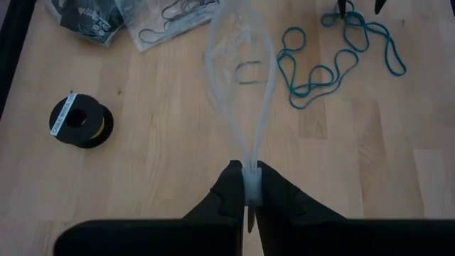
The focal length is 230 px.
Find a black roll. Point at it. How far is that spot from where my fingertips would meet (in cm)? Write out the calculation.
Where the fingertips would meet: at (250, 170), depth ≈ 11.0 cm
Black roll: at (81, 120), depth ≈ 30.1 cm
Forward = object depth - fingertip depth = 30.1 - 11.0 = 19.1 cm
Right of the fingertips ≈ -20.5 cm
Down from the fingertips ≈ -3.2 cm
Straight-line distance = √(forward² + right² + down²) = √(19.1² + (-20.5)² + (-3.2)²) = 28.2 cm
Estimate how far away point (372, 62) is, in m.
0.373
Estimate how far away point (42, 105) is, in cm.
33.3
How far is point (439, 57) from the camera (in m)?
0.381
